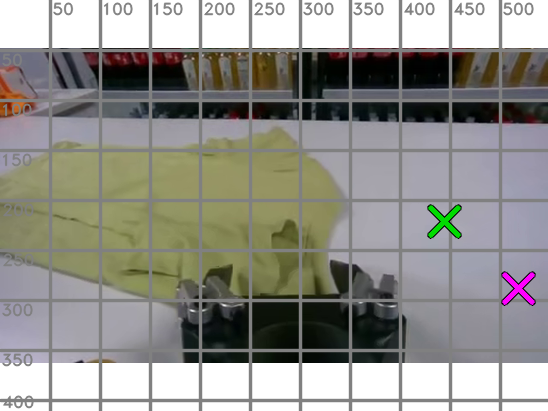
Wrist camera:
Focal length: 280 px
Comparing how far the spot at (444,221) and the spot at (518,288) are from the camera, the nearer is the spot at (518,288).
